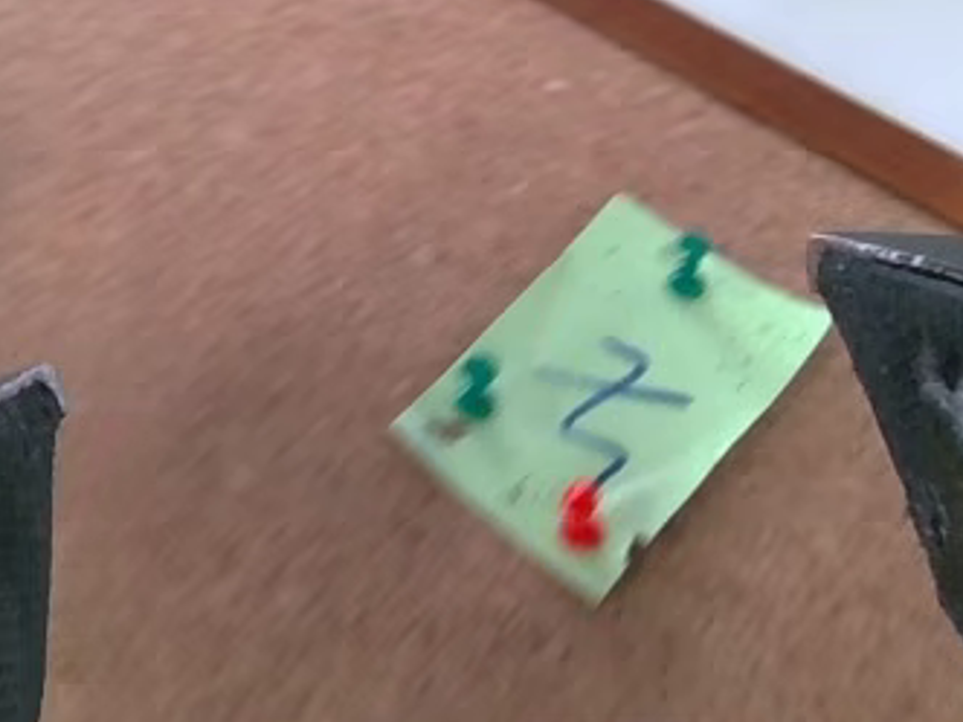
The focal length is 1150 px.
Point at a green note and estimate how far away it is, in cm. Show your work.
Pixel: (694, 369)
Edge pixels: (520, 297), (712, 466)
Apparent size = √((712 − 520)² + (466 − 297)²) = 256 px
Real size ≈ 5.1 cm
Distance = focal length × real size / apparent size = 1150 × 5.1 / 256 = 22.9 cm
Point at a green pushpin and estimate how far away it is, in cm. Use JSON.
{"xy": [685, 282], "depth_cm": 24.0}
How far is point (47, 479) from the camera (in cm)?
10.2
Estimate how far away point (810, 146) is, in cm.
26.6
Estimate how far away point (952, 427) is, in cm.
8.1
